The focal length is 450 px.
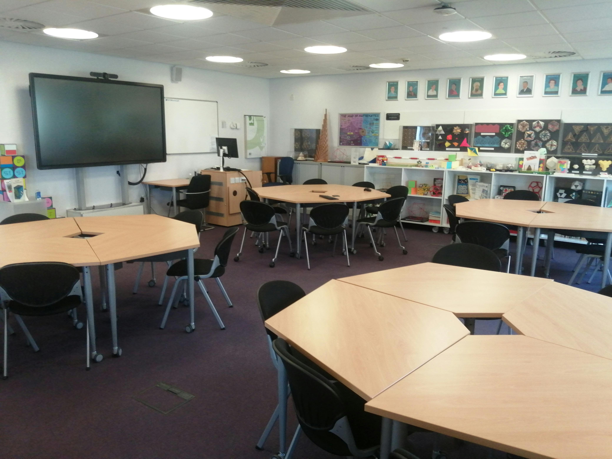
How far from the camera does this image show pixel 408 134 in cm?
809

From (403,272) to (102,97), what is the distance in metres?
5.45

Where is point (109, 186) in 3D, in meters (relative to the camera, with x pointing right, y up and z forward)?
(-3.11, 0.68, 7.07)

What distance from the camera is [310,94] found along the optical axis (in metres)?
9.22

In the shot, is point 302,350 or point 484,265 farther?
point 484,265

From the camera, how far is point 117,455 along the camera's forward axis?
7.51 feet

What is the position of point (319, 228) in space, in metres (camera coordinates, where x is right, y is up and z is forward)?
(0.17, 0.02, 5.57)

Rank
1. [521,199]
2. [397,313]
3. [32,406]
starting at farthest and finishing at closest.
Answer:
[521,199]
[32,406]
[397,313]

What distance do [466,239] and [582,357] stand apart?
2.83 metres

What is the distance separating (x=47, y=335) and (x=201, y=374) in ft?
4.86

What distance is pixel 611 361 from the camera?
1.79m

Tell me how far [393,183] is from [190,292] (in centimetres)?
543

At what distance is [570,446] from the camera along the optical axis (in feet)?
4.22

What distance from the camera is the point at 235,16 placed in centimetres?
429

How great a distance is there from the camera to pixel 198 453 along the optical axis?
2.32m

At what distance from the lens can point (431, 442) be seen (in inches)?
96.0

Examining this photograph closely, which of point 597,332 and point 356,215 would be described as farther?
point 356,215

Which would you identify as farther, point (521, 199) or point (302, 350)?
point (521, 199)

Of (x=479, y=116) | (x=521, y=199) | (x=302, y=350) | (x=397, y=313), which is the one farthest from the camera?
(x=479, y=116)

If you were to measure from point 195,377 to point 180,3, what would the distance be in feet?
10.2

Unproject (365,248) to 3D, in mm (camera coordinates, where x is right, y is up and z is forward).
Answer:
(871, -286, 6562)

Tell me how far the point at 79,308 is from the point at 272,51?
4.18 m

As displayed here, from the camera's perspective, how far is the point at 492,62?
6.95m
